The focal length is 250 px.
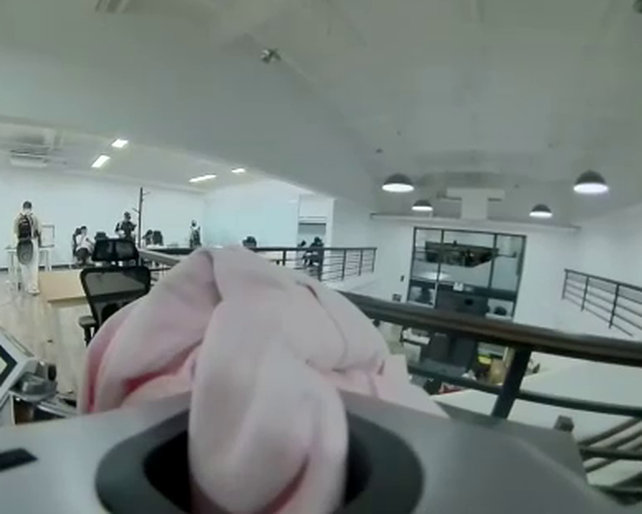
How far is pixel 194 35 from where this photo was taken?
195.2cm

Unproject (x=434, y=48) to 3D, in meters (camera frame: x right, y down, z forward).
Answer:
(1.467, -2.449, 2.455)

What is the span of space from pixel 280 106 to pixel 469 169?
14.658ft

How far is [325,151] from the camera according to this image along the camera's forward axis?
4.391m

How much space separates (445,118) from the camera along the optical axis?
3755 mm

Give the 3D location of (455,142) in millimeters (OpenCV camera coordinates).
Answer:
(2620, -2124, 4408)

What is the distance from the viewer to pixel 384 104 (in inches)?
142.60

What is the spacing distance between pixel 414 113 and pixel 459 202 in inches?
122.20

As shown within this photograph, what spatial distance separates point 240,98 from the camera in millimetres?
2737

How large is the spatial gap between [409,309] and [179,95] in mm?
2944

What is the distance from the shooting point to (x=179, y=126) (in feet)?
7.493

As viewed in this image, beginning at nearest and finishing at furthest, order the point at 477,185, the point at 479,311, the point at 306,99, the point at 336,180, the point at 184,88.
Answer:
the point at 184,88
the point at 306,99
the point at 336,180
the point at 477,185
the point at 479,311

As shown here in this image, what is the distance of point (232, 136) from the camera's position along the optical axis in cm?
286.3

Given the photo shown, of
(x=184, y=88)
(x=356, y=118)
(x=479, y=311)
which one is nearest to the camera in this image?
(x=184, y=88)

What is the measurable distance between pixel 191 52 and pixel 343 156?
11.123 feet

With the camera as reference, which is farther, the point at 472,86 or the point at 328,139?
the point at 328,139

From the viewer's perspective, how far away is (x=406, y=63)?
9.029ft

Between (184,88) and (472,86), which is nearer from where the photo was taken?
(184,88)

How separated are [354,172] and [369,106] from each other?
187.4 centimetres

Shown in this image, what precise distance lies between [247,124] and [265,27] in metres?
1.221

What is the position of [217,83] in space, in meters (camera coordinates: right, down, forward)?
(-1.132, -2.075, 2.419)

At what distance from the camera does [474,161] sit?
4.951 meters

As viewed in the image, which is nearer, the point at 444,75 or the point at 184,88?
the point at 184,88
